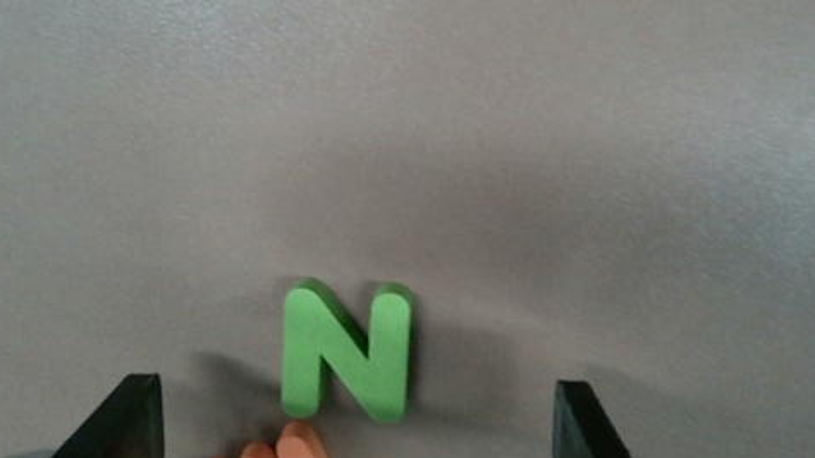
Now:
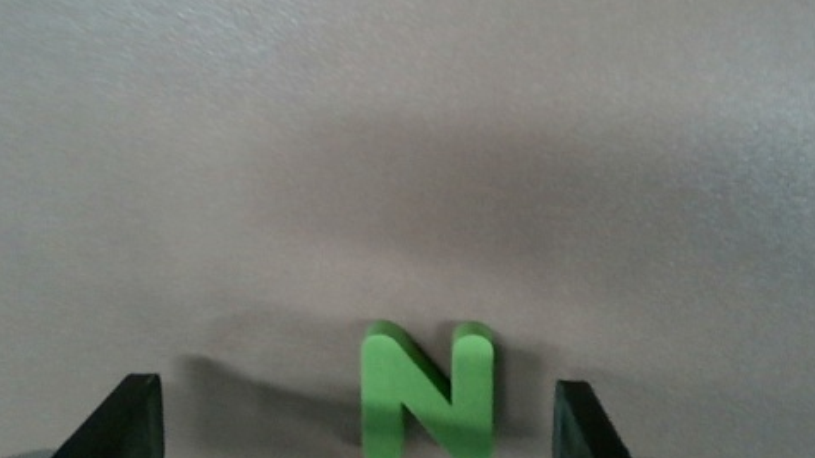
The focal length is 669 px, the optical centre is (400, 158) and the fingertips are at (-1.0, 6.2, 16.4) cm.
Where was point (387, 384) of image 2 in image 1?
[308, 338]
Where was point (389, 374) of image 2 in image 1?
[310, 328]
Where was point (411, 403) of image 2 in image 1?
[330, 357]
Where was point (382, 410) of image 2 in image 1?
[302, 362]
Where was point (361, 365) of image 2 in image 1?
[284, 317]
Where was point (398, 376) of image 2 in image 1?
[319, 331]
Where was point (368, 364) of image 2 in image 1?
[291, 316]
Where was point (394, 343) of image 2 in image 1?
[317, 298]
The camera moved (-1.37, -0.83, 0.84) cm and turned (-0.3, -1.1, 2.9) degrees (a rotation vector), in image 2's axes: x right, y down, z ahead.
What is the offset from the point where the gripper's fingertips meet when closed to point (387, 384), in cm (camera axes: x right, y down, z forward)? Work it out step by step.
In image 1: (308, 338)
Lens distortion: small
Without the rotation = (308, 338) rotated by (0.3, 1.1, -2.9) degrees = (330, 338)
Parallax in x = 330 - 387 = -57 px
Pixels from centre = 330 - 400 = -70 px
Depth = (focal length * move right - pixels from centre * move ahead) / parallax = (669 * (-1.37) - (-70) * 0.84) / (-57) = (-916.53 - (-58.8)) / (-57) = -857.73 / (-57) = 15.0 cm
Right of the camera = (x - centre x) * depth / focal length = (387 - 400) * 15.0 / 669 = -0.3 cm
Down from the camera = (y - centre y) * depth / focal length = (384 - 158) * 15.0 / 669 = 5.1 cm
From the fingertips = (right, down, depth) - fingertips = (-0.3, 5.1, 15.0) - (-1.0, 6.2, 16.4) = (0.7, -1.1, -1.4) cm
If I closed now, would that point be between the fingertips? maybe
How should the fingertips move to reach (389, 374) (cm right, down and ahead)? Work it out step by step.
In image 1: (310, 328)
Lens distortion: small
Without the rotation = (310, 328) rotated by (0.3, 1.1, -2.9) degrees = (332, 328)
Parallax in x = 332 - 389 = -57 px
Pixels from centre = 332 - 400 = -68 px
Depth = (focal length * move right - pixels from centre * move ahead) / parallax = (669 * (-1.37) - (-68) * 0.84) / (-57) = (-916.53 - (-57.12)) / (-57) = -859.41 / (-57) = 15.1 cm
Right of the camera = (x - centre x) * depth / focal length = (389 - 400) * 15.1 / 669 = -0.2 cm
Down from the camera = (y - centre y) * depth / focal length = (374 - 158) * 15.1 / 669 = 4.9 cm
From the fingertips = (right, down, depth) - fingertips = (-0.2, 4.9, 15.1) - (-1.0, 6.2, 16.4) = (0.8, -1.3, -1.3) cm
If I closed now, would that point be between the fingertips? maybe
